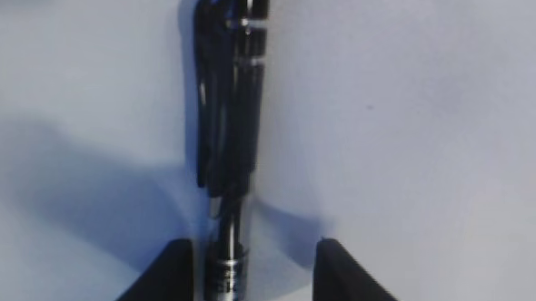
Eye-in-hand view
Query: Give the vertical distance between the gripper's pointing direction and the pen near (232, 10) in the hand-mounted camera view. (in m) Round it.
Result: Offset is 0.07 m up.
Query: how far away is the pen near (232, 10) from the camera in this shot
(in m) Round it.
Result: 0.09 m from the camera.
